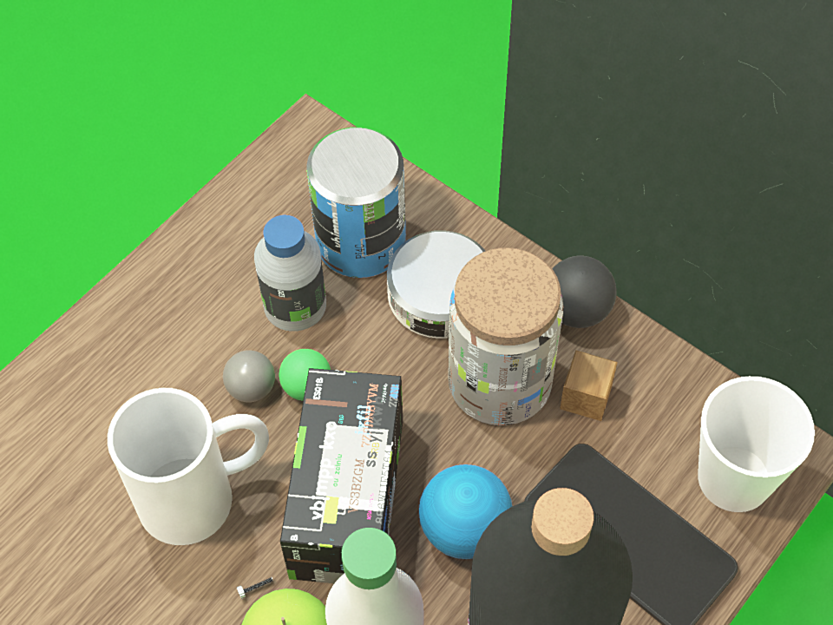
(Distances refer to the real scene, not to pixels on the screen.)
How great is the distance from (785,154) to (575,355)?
0.46 m

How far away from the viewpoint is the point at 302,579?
39.96 inches

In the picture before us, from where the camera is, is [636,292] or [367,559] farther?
[636,292]

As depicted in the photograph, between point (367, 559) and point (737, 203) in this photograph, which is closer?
point (367, 559)

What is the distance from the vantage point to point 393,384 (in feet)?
3.34

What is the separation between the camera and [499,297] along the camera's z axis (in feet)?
3.22

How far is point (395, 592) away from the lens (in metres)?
0.82

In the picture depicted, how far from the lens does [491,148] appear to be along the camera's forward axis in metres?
2.09

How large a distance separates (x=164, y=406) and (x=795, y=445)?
1.464 feet

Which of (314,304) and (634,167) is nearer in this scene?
(314,304)

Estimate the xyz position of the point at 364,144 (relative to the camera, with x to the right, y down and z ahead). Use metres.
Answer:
(-0.040, -0.128, 1.083)

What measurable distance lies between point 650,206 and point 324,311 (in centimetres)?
60.6

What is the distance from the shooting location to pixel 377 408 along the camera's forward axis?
1.01 metres

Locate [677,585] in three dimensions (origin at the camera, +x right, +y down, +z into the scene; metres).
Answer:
(0.185, 0.194, 1.005)

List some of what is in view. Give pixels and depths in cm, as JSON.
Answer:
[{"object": "phone", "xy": [651, 538], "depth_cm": 102.3}, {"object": "can", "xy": [357, 200], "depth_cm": 105.8}]

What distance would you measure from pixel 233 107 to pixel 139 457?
1.19 meters

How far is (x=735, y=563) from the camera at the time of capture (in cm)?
101.3

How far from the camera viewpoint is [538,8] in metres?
1.50
